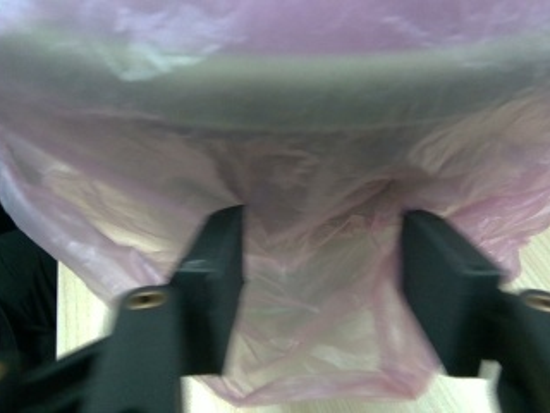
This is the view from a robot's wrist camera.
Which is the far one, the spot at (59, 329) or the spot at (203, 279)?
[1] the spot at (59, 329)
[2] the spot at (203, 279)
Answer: [1] the spot at (59, 329)
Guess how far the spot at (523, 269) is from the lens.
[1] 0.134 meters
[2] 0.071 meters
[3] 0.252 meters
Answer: [3] 0.252 meters
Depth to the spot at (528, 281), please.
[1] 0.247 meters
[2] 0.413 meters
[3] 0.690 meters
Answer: [1] 0.247 meters
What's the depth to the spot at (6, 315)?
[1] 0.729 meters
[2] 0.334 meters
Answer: [2] 0.334 meters
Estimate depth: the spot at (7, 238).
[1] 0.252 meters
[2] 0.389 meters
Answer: [2] 0.389 meters
